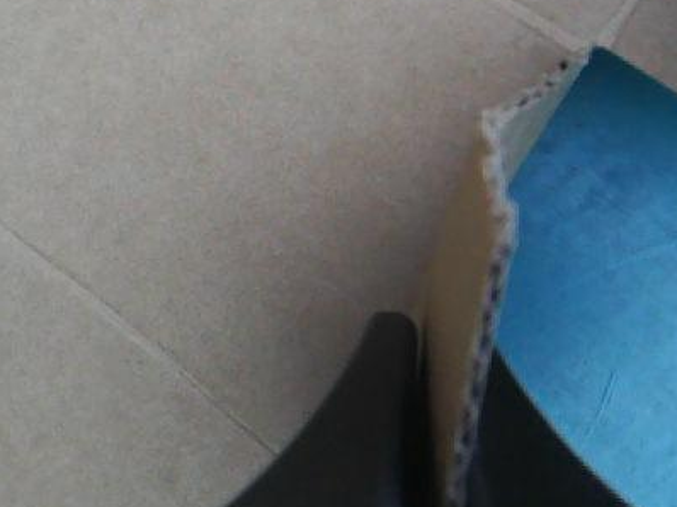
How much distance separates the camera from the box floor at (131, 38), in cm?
21.1 cm
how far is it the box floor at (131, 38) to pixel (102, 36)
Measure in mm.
7 mm
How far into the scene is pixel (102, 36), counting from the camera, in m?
0.213 m
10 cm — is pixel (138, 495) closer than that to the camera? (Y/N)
N
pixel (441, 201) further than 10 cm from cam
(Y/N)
Y
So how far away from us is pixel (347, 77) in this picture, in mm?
205 mm
